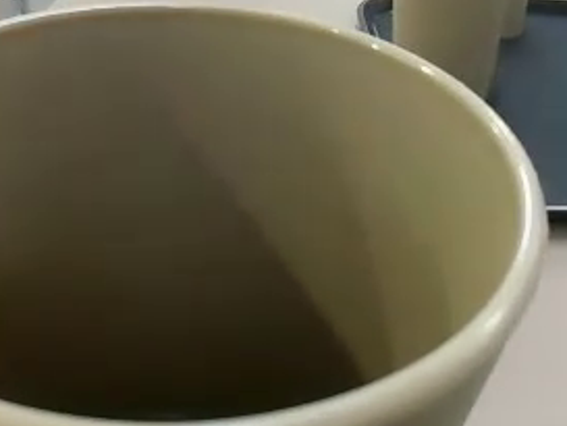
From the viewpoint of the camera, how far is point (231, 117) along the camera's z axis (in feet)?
0.371

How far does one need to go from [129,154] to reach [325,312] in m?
0.041

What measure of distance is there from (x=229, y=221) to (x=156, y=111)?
0.071ft

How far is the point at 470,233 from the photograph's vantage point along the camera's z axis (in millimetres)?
91

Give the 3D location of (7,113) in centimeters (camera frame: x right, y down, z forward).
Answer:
(-3.9, -1.4, 10.1)

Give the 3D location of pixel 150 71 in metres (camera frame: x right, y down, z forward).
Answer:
(-0.019, -0.021, 0.109)

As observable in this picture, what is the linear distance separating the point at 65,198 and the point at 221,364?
45mm

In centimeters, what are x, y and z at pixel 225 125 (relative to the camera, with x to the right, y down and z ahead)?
(-0.9, -1.3, 11.4)

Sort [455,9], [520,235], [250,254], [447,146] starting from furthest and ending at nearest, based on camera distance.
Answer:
[455,9] > [250,254] > [447,146] > [520,235]

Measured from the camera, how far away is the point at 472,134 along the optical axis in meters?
0.090

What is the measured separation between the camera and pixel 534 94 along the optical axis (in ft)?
1.696

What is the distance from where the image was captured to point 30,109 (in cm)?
10.3

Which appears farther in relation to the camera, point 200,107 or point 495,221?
point 200,107

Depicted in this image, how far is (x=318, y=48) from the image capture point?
104 millimetres

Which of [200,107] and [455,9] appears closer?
[200,107]

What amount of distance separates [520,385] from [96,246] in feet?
0.750

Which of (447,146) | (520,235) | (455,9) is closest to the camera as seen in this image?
(520,235)

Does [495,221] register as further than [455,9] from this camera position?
No

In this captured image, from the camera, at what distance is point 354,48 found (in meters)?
0.102

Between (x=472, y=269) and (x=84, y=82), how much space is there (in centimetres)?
6.0

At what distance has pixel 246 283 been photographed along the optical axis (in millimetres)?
127

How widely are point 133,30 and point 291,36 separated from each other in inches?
0.91

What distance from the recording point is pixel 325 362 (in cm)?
12.8
